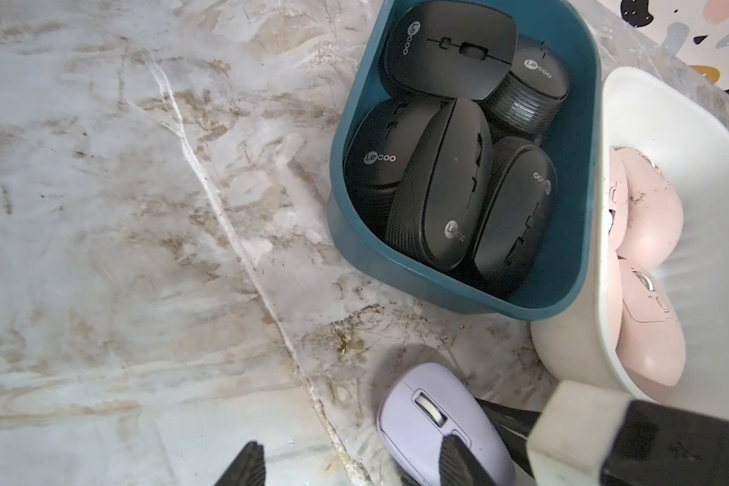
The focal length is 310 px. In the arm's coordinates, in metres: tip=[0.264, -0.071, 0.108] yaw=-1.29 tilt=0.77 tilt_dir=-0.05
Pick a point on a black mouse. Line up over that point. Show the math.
Black mouse: pixel (440, 194)
Where the gripper would land: (297, 411)
Gap right in the picture ≈ 0.059 m
Gap up in the picture ≈ 0.104 m
Picture right, in the arm's axes = (cos(yaw), sin(yaw)) = (cos(-1.29), sin(-1.29)) = (0.277, -0.961)
Picture up, in the arm's axes = (-sin(yaw), cos(yaw)) = (0.961, 0.277)
Move = gap right × picture right + gap up × picture up = 0.059 × (0.277, -0.961) + 0.104 × (0.961, 0.277) = (0.116, -0.028) m
Goal = tip + move = (0.264, -0.071) + (0.116, -0.028) = (0.380, -0.099) m
Length of the move = √(0.116² + (-0.028)²) = 0.119 m
Already lined up (within 0.02 m)? 0.119 ≥ 0.02, so no
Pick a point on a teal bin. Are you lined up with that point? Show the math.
Teal bin: pixel (549, 19)
Where the gripper would land: (297, 411)
Gap right in the picture ≈ 0.177 m
Gap up in the picture ≈ 0.266 m
Picture right, in the arm's axes = (cos(yaw), sin(yaw)) = (cos(-1.29), sin(-1.29)) = (0.277, -0.961)
Picture up, in the arm's axes = (-sin(yaw), cos(yaw)) = (0.961, 0.277)
Move = gap right × picture right + gap up × picture up = 0.177 × (0.277, -0.961) + 0.266 × (0.961, 0.277) = (0.305, -0.096) m
Goal = tip + move = (0.264, -0.071) + (0.305, -0.096) = (0.569, -0.167) m
Length of the move = √(0.305² + (-0.096)²) = 0.320 m
Lined up (within 0.02 m)? 0.320 ≥ 0.02, so no
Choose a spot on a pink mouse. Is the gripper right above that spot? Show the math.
Pink mouse: pixel (651, 349)
Where the gripper would land: (297, 411)
Gap right in the picture ≈ 0.257 m
Gap up in the picture ≈ 0.034 m
Picture right, in the arm's axes = (cos(yaw), sin(yaw)) = (cos(-1.29), sin(-1.29)) = (0.277, -0.961)
Picture up, in the arm's axes = (-sin(yaw), cos(yaw)) = (0.961, 0.277)
Move = gap right × picture right + gap up × picture up = 0.257 × (0.277, -0.961) + 0.034 × (0.961, 0.277) = (0.104, -0.238) m
Goal = tip + move = (0.264, -0.071) + (0.104, -0.238) = (0.368, -0.309) m
Length of the move = √(0.104² + (-0.238)²) = 0.260 m
Lined up (within 0.02 m)? 0.260 ≥ 0.02, so no
